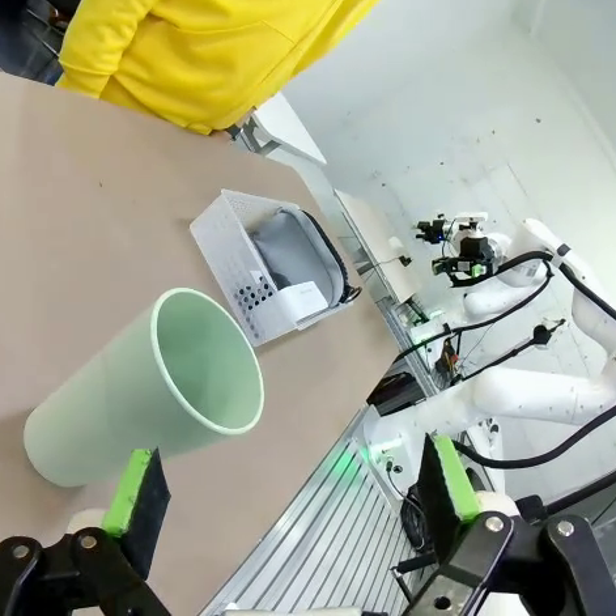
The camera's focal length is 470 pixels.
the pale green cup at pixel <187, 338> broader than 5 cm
yes
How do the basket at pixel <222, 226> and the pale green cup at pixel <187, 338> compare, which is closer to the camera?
the pale green cup
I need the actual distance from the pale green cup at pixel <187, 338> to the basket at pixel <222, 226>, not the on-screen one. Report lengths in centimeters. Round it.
approximately 34 cm
